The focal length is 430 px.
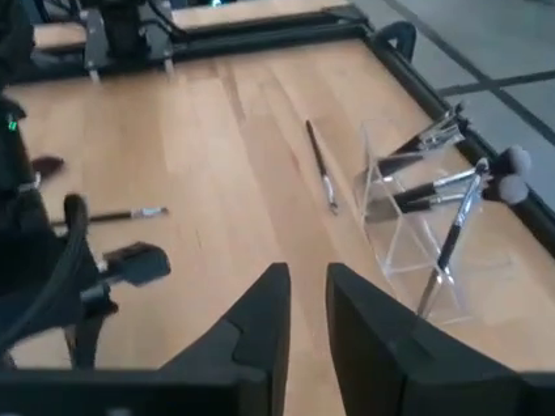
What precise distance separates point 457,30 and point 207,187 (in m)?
2.585

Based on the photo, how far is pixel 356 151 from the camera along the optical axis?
49.0 centimetres

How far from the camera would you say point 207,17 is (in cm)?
71.5

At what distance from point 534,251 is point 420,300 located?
0.424ft

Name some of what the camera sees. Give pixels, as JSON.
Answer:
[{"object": "clear holder", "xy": [428, 219]}]

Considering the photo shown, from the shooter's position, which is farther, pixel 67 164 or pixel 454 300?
pixel 67 164

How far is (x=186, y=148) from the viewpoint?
1.619ft

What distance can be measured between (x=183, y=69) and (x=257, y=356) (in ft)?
2.024

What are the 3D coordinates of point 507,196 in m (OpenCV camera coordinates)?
(0.163, -0.008, 0.300)

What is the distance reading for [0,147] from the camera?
0.203 metres

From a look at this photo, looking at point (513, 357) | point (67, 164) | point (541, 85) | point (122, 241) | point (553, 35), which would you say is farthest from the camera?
point (553, 35)

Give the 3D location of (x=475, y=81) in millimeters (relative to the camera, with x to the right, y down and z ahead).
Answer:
(1002, -638, 2147)

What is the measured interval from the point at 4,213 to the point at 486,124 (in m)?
2.039

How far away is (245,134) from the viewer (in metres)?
0.513

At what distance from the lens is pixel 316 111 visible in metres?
0.545

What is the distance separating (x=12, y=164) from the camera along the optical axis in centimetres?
20.8

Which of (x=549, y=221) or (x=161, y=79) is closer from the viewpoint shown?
(x=549, y=221)

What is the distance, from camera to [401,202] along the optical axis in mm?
357
